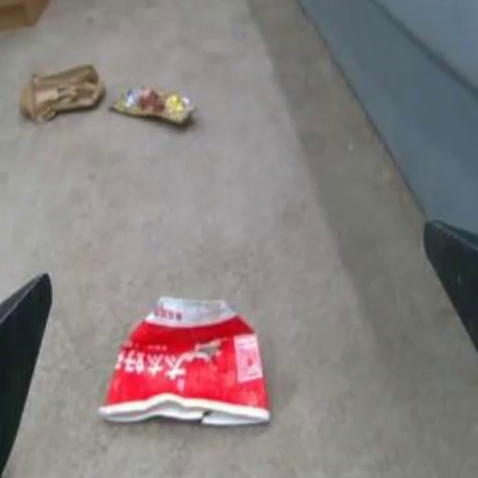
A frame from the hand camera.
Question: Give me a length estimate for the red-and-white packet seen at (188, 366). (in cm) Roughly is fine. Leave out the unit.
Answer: 15

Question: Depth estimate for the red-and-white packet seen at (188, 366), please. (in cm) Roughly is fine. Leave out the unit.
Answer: 49

